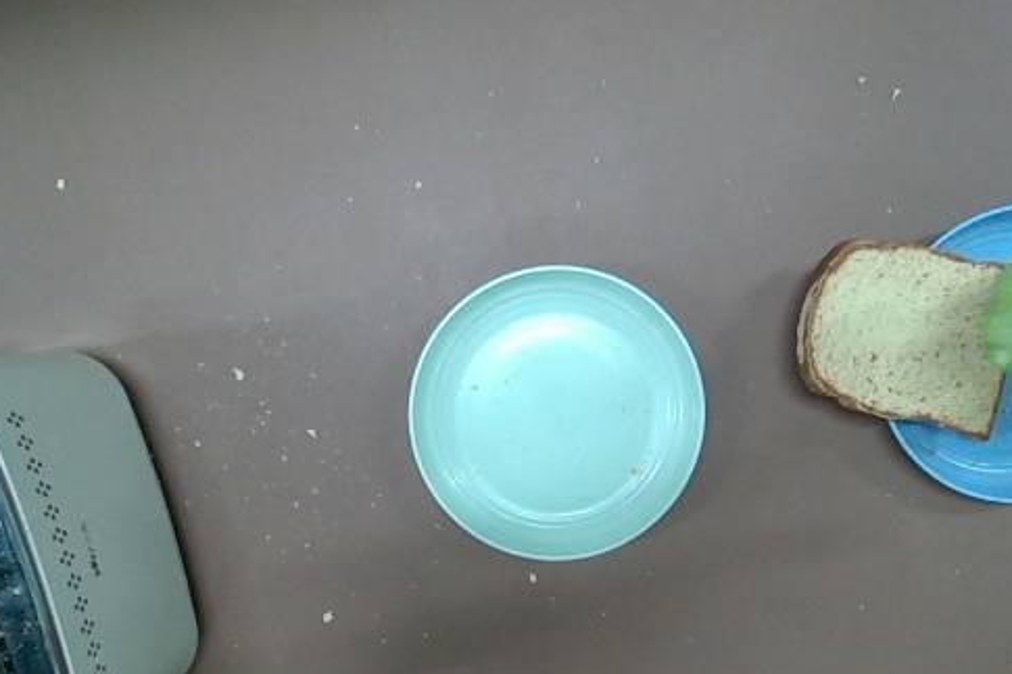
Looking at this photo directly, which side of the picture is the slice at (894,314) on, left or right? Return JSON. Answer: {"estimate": "right"}
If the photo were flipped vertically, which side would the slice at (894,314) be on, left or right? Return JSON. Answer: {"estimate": "right"}
